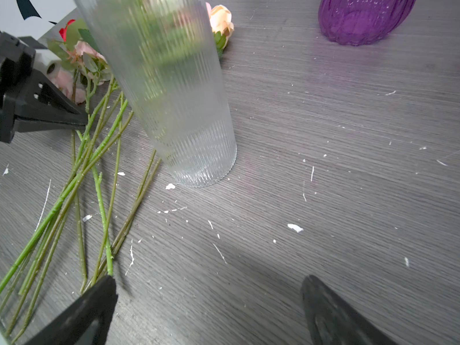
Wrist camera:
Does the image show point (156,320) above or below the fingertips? below
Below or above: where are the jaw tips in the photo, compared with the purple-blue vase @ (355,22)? below
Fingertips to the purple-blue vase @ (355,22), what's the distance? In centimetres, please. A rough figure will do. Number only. 34
